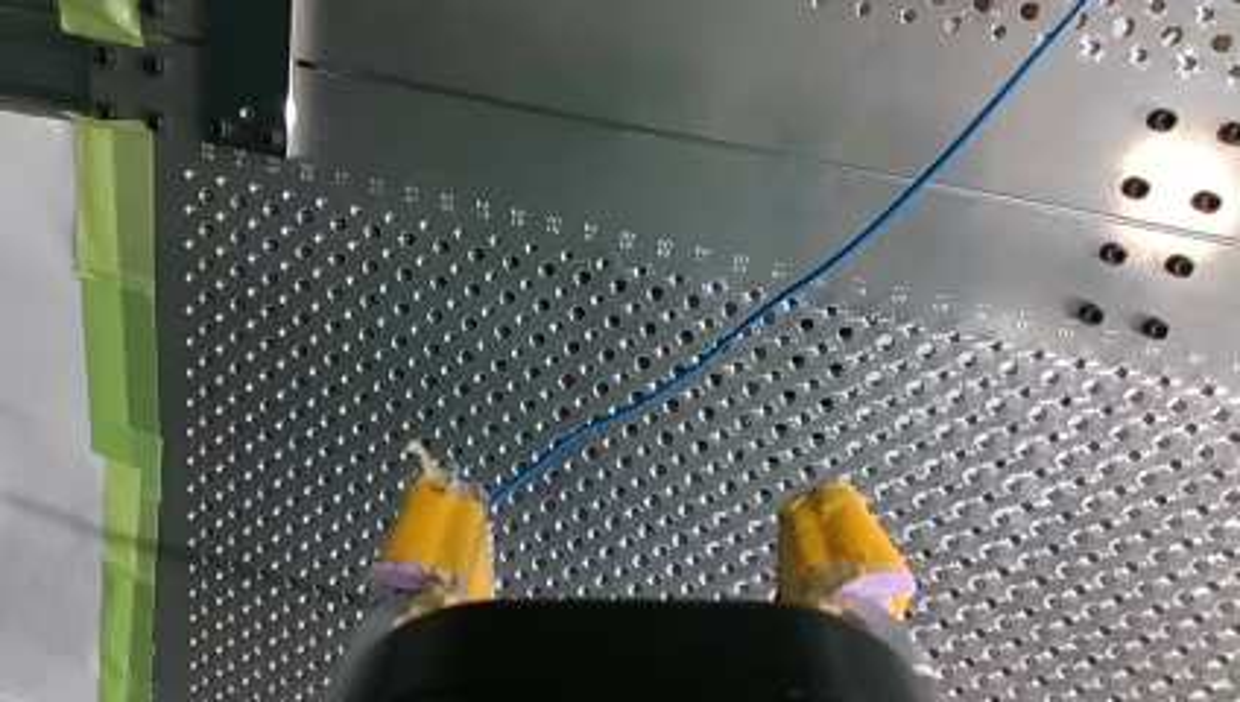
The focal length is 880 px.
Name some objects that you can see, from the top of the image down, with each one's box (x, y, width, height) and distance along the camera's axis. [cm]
- white paper sheet: [0, 111, 102, 591], 59.4 cm
- green tape: [76, 117, 88, 585], 50.2 cm

